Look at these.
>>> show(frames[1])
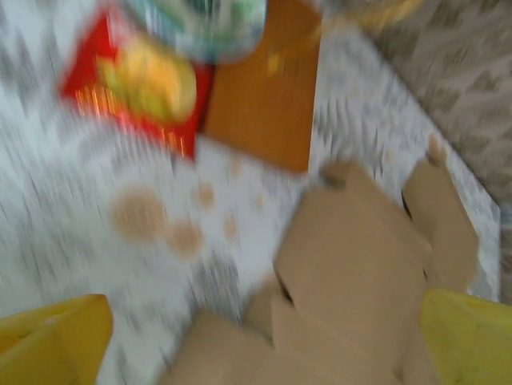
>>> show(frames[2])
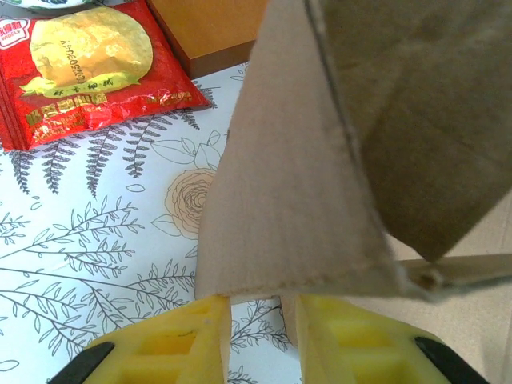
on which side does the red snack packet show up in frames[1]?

left

